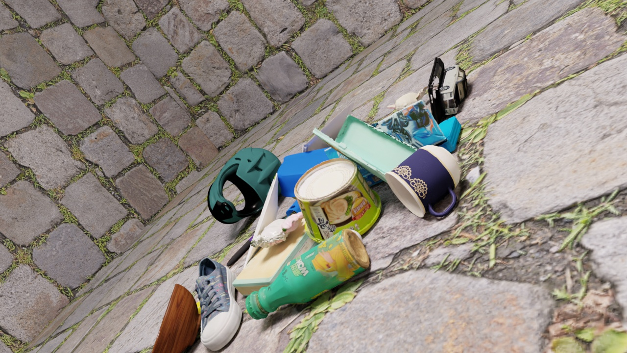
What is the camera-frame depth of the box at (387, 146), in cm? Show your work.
Edges: (343, 155), (422, 101)
Real size across the view: about 18.6 cm
Apparent size = sqrt((422 - 343)^2 + (155 - 101)^2) = 96 px
Focal length: about 450 px
Distance from the camera = focal length * real size / apparent size = 450 * 18.6 / 96 = 87.2 cm
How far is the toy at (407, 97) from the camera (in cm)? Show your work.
Edges: (387, 108), (427, 88)
Real size across the view: about 11.0 cm
Apparent size = sqrt((427 - 387)^2 + (108 - 88)^2) = 45 px
Distance from the camera = focal length * real size / apparent size = 450 * 11.0 / 45 = 110.0 cm
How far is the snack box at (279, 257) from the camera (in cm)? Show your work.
Edges: (234, 287), (304, 226)
Real size across the view: about 18.1 cm
Apparent size = sqrt((304 - 234)^2 + (287 - 226)^2) = 93 px
Distance from the camera = focal length * real size / apparent size = 450 * 18.1 / 93 = 87.6 cm
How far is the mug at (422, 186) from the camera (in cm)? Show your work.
Edges: (385, 177), (460, 177)
Real size across the view: about 11.3 cm
Apparent size = 460 - 385 = 75 px
Distance from the camera = focal length * real size / apparent size = 450 * 11.3 / 75 = 67.8 cm
